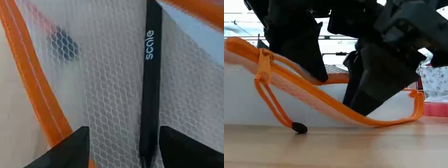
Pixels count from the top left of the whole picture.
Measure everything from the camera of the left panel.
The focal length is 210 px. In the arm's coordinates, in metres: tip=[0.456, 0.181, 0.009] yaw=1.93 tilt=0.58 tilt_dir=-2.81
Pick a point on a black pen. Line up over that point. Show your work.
Black pen: pixel (149, 84)
Going straight down, the gripper lands at: (121, 133)
Gap right in the picture ≈ 0.016 m
Gap up in the picture ≈ 0.028 m
Picture right, in the arm's axes = (cos(yaw), sin(yaw)) = (cos(1.93), sin(1.93)) = (-0.352, 0.936)
Picture up, in the arm's axes = (-sin(yaw), cos(yaw)) = (-0.936, -0.352)
Move = gap right × picture right + gap up × picture up = 0.016 × (-0.352, 0.936) + 0.028 × (-0.936, -0.352) = (-0.032, 0.005) m
New position = tip + move = (0.456, 0.181) + (-0.032, 0.005) = (0.424, 0.186) m
Length of the move = √((-0.032)² + 0.005²) = 0.032 m
Lined up before the move (within 0.02 m)? 0.032 ≥ 0.02, so no
